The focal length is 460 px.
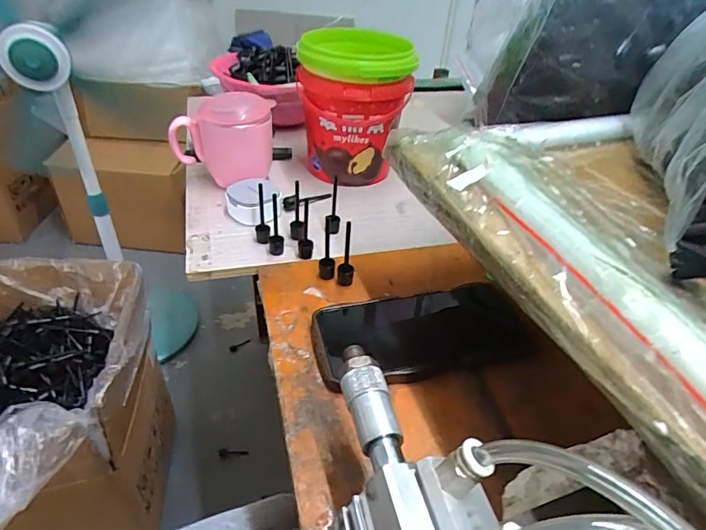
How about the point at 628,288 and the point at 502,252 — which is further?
the point at 502,252

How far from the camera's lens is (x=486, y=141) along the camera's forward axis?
0.307 metres

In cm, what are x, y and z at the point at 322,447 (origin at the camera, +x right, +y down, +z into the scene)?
(-1.9, 11.6, 29.0)

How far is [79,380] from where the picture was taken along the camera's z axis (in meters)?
0.761

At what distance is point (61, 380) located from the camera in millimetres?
755

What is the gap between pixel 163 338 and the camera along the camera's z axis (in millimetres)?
1223

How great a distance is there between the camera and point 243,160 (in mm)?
566

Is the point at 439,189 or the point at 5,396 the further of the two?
the point at 5,396

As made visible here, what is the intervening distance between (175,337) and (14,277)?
1.572ft

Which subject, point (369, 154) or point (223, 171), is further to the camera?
point (223, 171)

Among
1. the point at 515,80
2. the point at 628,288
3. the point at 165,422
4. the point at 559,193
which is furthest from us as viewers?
the point at 165,422

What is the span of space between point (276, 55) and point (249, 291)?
898 millimetres

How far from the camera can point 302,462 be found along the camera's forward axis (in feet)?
0.920

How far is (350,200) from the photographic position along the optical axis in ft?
1.777

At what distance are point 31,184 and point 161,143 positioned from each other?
0.436 meters

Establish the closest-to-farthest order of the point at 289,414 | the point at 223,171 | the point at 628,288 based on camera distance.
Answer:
the point at 628,288 → the point at 289,414 → the point at 223,171

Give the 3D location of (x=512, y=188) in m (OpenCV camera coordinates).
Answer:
(0.091, -0.044, 0.262)

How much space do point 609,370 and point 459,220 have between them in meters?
0.123

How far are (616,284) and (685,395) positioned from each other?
5.1 centimetres

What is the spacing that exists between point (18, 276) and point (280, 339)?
2.359 feet

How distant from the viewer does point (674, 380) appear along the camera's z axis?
162mm

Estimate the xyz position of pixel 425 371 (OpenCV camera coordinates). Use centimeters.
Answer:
(5.2, 7.7, 33.1)

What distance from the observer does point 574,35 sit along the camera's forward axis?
0.377m
